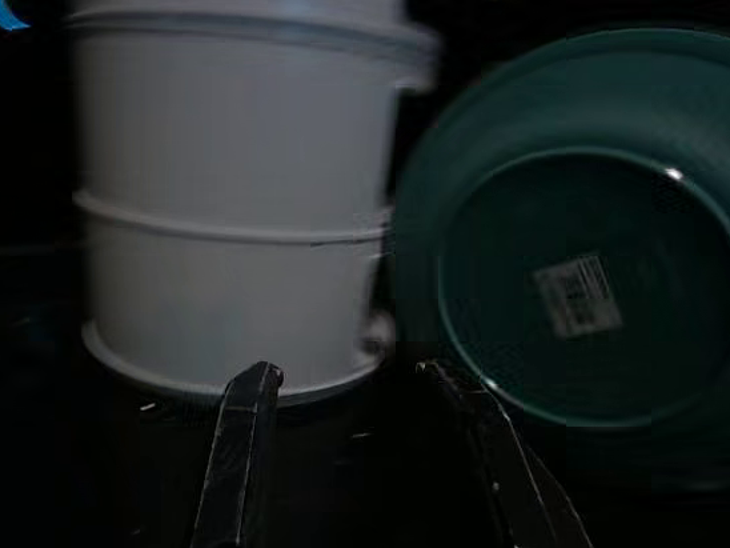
Edge to edge, the white sticker @ (580, 295) spans 29 mm.
The distance from the camera to the white sticker @ (580, 295) comes out to 255 mm.
